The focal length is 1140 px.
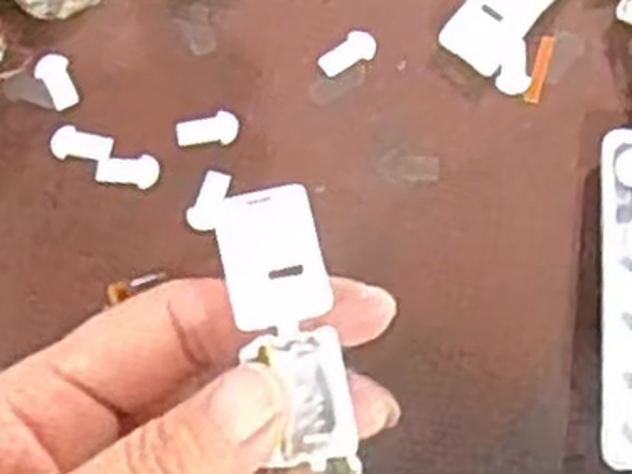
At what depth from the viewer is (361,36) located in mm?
344

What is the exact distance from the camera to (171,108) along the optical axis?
0.340m

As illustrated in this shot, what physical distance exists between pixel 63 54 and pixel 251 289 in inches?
5.58

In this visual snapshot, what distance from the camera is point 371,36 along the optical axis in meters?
0.344

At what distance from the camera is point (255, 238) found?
239mm

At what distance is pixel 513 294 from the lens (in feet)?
1.070

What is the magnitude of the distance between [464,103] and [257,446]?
15.3cm

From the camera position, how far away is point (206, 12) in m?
0.347

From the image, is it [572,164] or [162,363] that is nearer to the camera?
[162,363]

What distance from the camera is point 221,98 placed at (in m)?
0.340

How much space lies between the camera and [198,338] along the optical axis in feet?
0.802

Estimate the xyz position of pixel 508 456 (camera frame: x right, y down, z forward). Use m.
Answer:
(0.052, 0.059, 0.314)

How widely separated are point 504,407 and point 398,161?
3.00 inches

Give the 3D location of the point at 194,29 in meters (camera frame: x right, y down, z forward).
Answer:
(-0.037, -0.063, 0.346)

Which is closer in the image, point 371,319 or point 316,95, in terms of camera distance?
point 371,319

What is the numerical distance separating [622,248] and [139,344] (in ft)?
0.474

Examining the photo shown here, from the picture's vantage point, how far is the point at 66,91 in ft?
1.123

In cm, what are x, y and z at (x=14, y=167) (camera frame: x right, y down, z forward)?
(-8.8, -2.0, 33.6)

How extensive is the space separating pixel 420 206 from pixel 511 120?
0.128 ft

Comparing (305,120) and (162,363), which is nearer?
(162,363)

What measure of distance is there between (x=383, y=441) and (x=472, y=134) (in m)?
0.093
